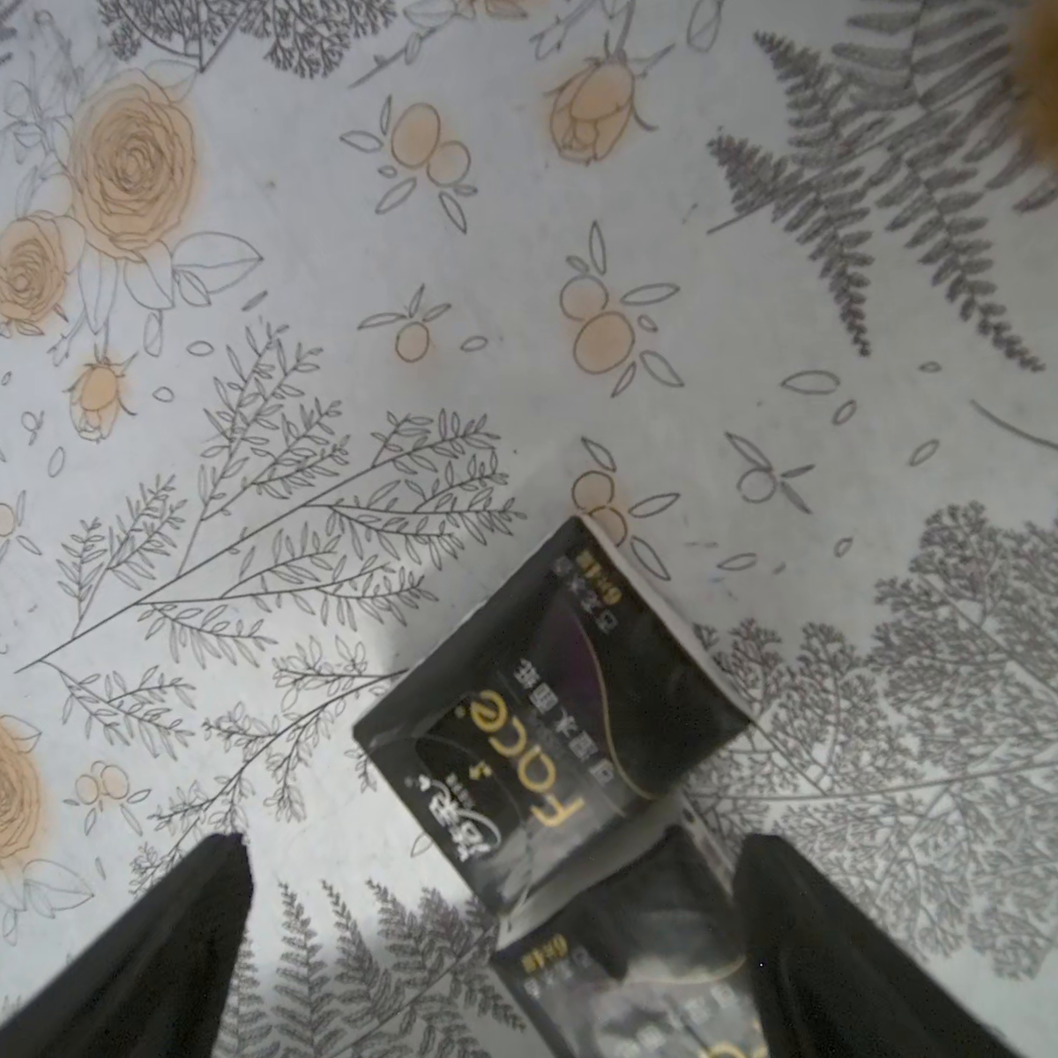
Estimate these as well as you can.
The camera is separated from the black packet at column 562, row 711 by 4 inches.
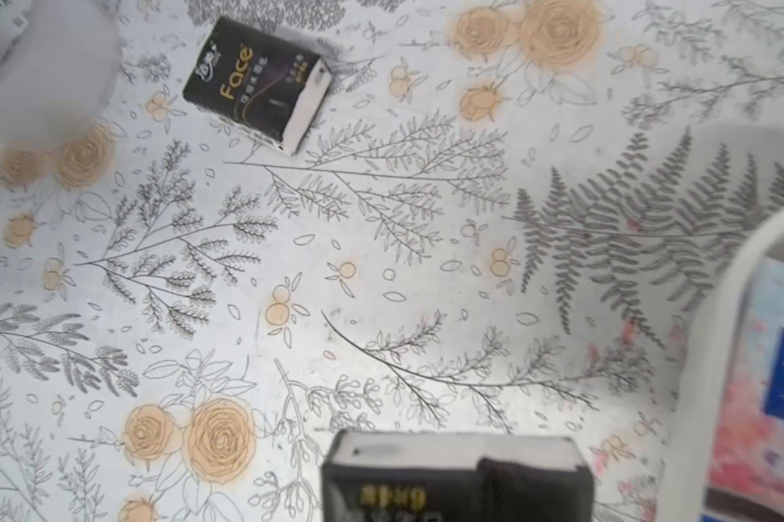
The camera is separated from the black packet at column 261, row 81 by 9 inches.
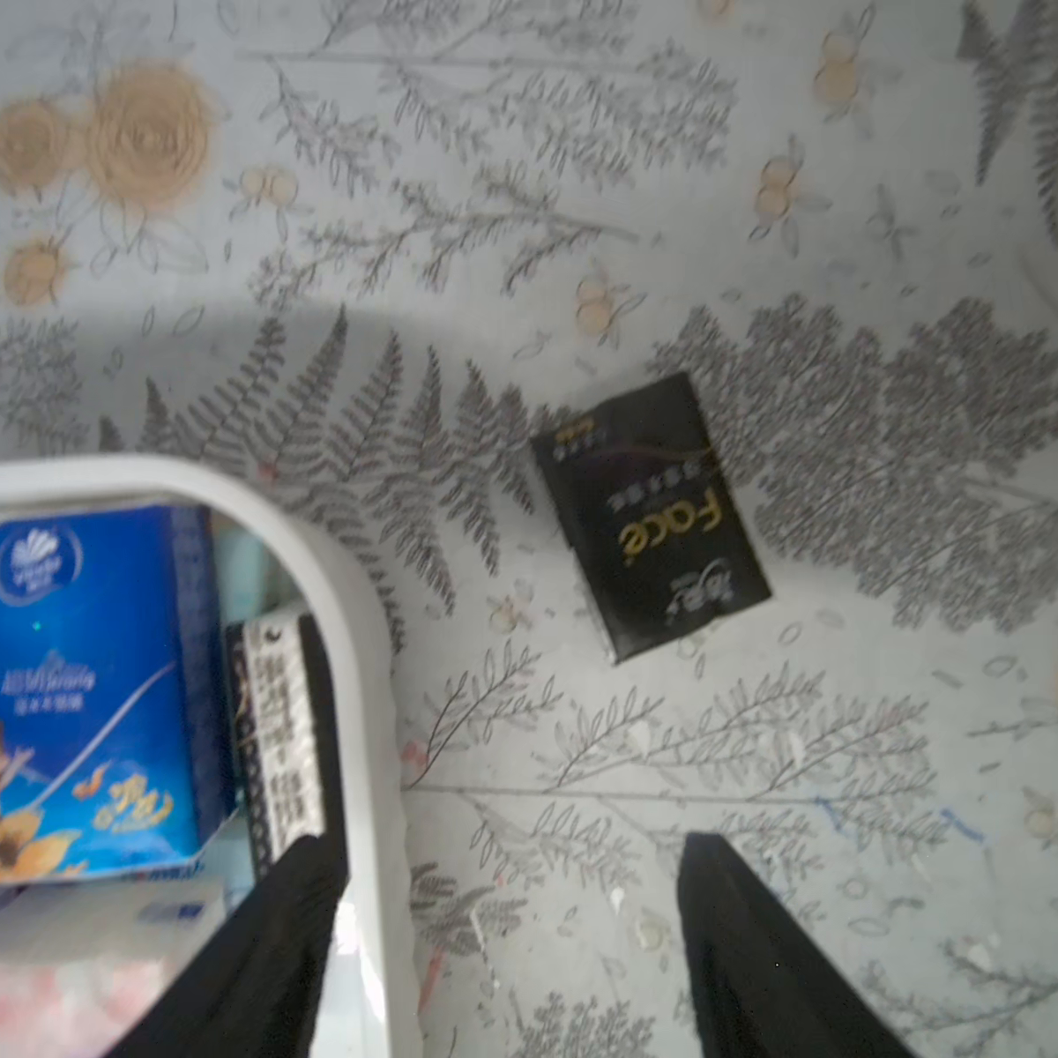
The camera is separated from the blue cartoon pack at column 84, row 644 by 5 inches.
